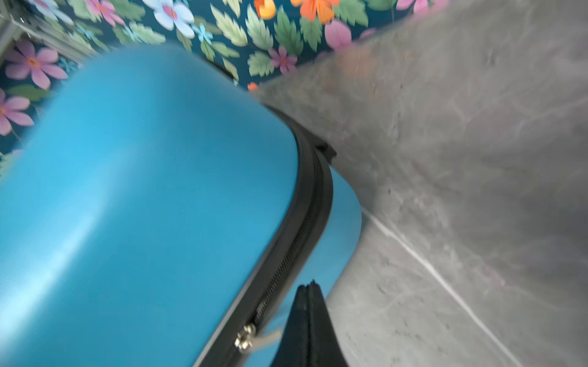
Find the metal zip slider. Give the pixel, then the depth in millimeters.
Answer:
[245,341], 111 millimeters

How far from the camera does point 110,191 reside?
6.9 centimetres

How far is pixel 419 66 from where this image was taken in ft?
0.736

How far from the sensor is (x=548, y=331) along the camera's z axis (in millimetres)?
119

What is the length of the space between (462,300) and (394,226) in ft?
0.215

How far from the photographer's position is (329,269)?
16.9cm

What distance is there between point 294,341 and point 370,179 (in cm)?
17.4

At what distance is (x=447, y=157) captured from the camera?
0.590 ft

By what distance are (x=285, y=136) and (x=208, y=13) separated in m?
0.371

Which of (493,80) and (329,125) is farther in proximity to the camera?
(329,125)

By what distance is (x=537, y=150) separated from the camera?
5.73 inches

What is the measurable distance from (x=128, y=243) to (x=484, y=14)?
31.5cm

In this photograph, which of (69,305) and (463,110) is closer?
(69,305)

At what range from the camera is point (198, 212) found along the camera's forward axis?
0.273 ft

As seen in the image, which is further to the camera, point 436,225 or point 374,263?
point 374,263

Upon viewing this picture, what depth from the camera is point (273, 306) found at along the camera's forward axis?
0.383 feet

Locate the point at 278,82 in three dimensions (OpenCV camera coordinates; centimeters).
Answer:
(-5.7, -17.4, 40.6)

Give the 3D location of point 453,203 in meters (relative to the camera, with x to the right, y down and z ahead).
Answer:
(0.117, 0.020, 0.167)
